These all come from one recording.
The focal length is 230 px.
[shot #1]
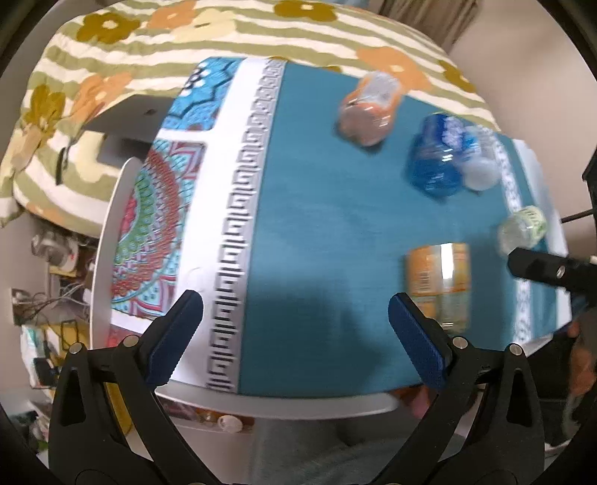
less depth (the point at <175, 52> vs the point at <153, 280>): the point at <153, 280>
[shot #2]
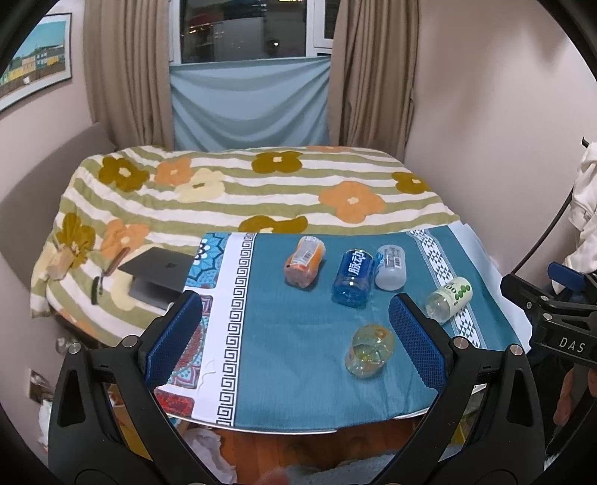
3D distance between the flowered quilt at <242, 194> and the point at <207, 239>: 0.49 metres
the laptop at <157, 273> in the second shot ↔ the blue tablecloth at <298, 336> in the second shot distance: 0.46 metres
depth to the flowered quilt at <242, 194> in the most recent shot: 0.97 metres
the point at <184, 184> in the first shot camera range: 0.21 metres
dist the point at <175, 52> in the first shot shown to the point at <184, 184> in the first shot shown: 0.66 metres
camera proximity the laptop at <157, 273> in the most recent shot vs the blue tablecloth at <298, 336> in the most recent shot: the blue tablecloth
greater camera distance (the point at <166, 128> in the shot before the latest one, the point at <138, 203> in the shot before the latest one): the point at <166, 128> in the shot before the latest one
